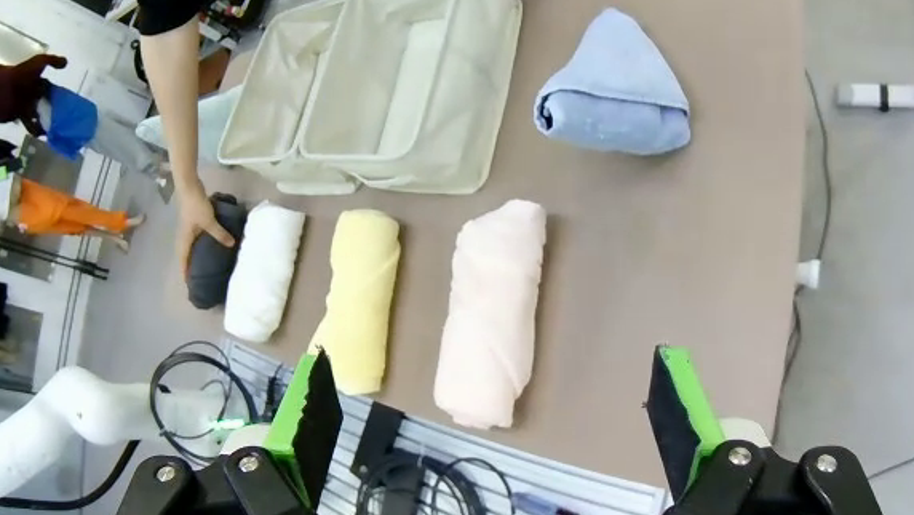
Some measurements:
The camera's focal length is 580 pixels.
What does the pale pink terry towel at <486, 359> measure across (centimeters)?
9.0
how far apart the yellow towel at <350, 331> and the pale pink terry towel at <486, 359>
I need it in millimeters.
204
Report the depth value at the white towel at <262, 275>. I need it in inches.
32.3
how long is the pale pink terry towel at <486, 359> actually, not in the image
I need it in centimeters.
23.5
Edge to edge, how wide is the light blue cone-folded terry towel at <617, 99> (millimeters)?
140
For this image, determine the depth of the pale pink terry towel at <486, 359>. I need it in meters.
0.568
